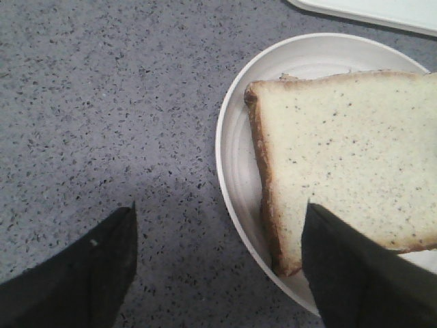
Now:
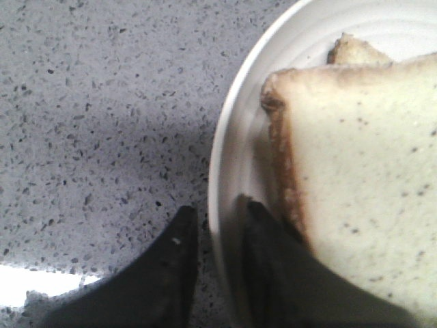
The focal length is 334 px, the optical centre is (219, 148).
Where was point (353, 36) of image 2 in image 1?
[288, 75]
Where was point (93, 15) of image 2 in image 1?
[130, 62]
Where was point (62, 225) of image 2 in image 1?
[112, 183]
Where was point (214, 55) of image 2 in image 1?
[203, 86]
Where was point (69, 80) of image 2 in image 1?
[116, 99]
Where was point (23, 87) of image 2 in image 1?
[88, 103]
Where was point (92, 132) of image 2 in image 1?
[129, 129]
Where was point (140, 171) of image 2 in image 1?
[159, 153]
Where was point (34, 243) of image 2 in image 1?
[95, 193]
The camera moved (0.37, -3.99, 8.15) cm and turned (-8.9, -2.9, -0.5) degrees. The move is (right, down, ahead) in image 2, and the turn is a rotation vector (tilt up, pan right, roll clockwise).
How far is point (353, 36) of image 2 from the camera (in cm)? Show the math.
Same point in image 1: (288, 75)
Lens distortion: small
Corrected for the turn = (288, 75) rotated by (8.9, 2.9, 0.5) degrees = (311, 18)
Parallax in x = 311 - 353 = -42 px
Pixels from centre = 311 - 219 = 92 px
Depth = (focal length * move right - pixels from centre * move ahead) / parallax = (334 * 0.37 - 92 * 8.15) / (-42) = (123.58 - 749.8) / (-42) = -626.22 / (-42) = 14.9 cm
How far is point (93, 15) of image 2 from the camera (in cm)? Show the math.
Same point in image 1: (130, 62)
Lens distortion: small
Corrected for the turn = (130, 62) rotated by (8.9, 2.9, 0.5) degrees = (145, 5)
Parallax in x = 145 - 93 = 52 px
Pixels from centre = 145 - 219 = -74 px
Depth = (focal length * move right - pixels from centre * move ahead) / parallax = (334 * 0.37 - (-74) * 8.15) / 52 = (123.58 - (-603.1)) / 52 = 726.68 / 52 = 14.0 cm
